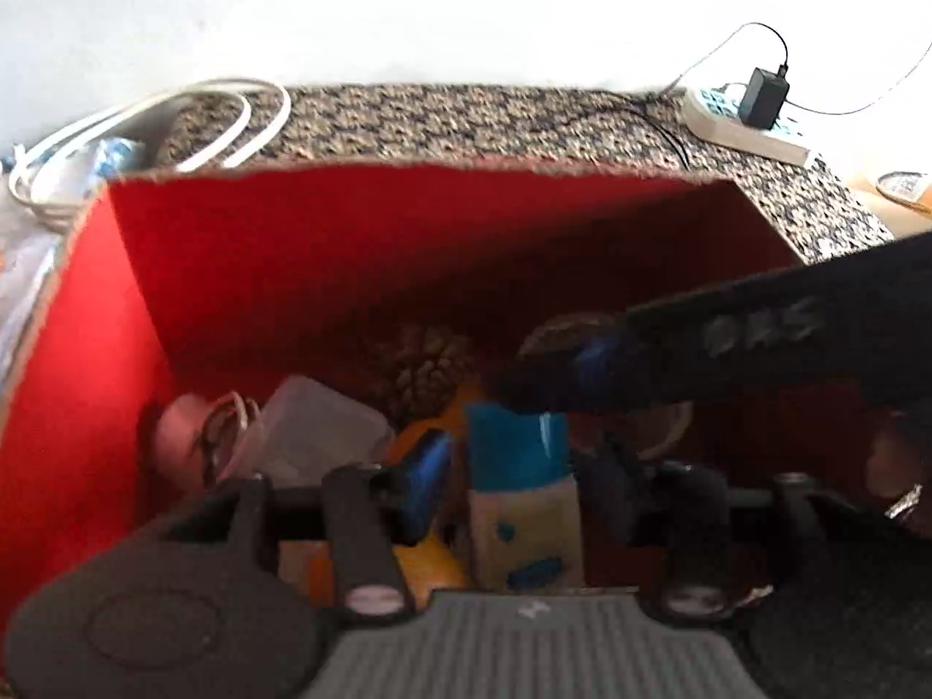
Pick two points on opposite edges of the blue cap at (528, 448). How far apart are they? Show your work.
Real span ≈ 3.7 cm
Opposite edges: (467, 448), (568, 448)
Span in the image = 568 - 467 = 101 px
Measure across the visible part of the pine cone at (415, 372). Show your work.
Real span ≈ 5.1 cm
Opposite edges: (370, 388), (472, 352)
Span in the image = √((472 - 370)² + (388 - 352)²) = 108 px
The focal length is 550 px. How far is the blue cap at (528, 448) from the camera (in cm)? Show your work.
Depth = focal length × real span / span in the image = 550 × 3.7 / 101 = 20.1 cm
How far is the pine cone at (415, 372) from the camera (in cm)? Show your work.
Depth = focal length × real span / span in the image = 550 × 5.1 / 108 = 26.0 cm
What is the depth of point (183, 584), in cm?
5.3
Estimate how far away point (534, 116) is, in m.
0.54
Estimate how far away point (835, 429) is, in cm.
19.8
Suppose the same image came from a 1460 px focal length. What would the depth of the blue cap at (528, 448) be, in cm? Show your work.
Depth = focal length × real span / span in the image = 1460 × 3.7 / 101 = 53.5 cm
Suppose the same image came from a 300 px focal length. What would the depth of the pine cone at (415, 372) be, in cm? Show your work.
Depth = focal length × real span / span in the image = 300 × 5.1 / 108 = 14.2 cm
